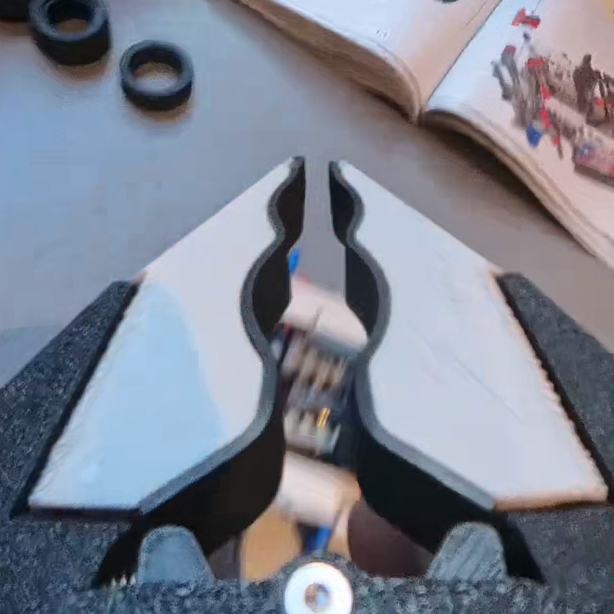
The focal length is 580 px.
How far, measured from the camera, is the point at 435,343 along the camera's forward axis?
8.5cm

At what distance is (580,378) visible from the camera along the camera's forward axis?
80 mm

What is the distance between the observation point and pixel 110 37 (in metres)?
0.343

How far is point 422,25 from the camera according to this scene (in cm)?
34.9

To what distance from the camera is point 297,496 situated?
25.1cm
